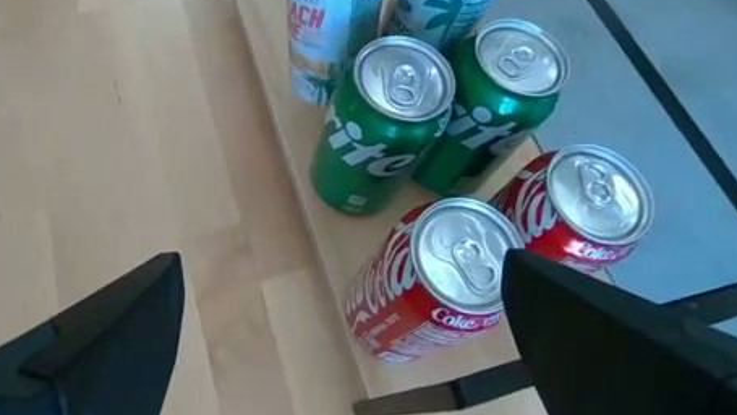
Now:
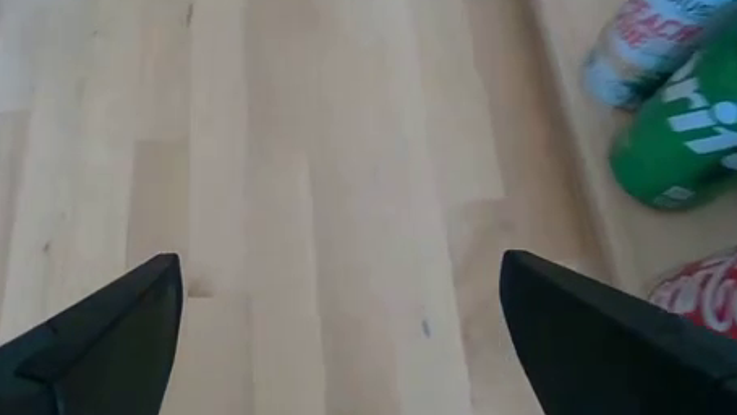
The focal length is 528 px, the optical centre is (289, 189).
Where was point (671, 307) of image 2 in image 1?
[354, 300]
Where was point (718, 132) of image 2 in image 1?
[355, 146]
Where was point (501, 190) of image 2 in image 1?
[236, 216]
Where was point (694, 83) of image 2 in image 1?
[333, 108]
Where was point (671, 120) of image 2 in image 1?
[330, 140]
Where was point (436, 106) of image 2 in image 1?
[173, 144]
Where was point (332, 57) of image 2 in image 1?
[68, 106]
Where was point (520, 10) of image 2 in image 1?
[244, 50]
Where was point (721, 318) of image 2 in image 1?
[373, 302]
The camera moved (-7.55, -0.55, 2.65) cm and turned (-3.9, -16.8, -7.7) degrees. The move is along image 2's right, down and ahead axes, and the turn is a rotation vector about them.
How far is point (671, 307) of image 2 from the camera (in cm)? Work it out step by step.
Same point in image 1: (354, 300)
Lens distortion: small
Without the rotation = (354, 300) rotated by (3.9, 16.8, 7.7) degrees = (505, 289)
Shift in x = 505 - 671 = -166 px
Pixels from centre = 505 - 289 = 216 px
Depth = (focal length * move right - pixels from centre * move ahead) / shift = (528 * (-7.55) - 216 * 2.65) / (-166) = (-3986.4 - 572.4) / (-166) = -4558.8 / (-166) = 27.5 cm
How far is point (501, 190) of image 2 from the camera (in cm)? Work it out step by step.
Same point in image 1: (236, 216)
Lens distortion: small
Without the rotation = (236, 216) rotated by (3.9, 16.8, 7.7) degrees = (391, 183)
Shift in x = 391 - 501 = -110 px
Pixels from centre = 391 - 289 = 102 px
Depth = (focal length * move right - pixels from centre * move ahead) / shift = (528 * (-7.55) - 102 * 2.65) / (-110) = (-3986.4 - 270.3) / (-110) = -4256.7 / (-110) = 38.7 cm
